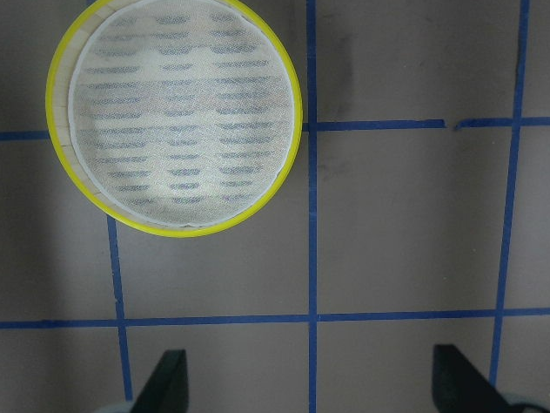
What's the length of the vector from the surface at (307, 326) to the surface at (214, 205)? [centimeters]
22.2 cm

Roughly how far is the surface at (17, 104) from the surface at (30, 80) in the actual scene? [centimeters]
3.2 cm

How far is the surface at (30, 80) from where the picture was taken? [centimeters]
45.8 cm

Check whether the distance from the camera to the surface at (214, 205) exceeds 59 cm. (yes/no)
No

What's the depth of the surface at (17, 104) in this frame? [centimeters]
46.3 cm

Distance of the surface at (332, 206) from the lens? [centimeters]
48.4 cm

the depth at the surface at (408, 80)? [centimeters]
45.4 cm

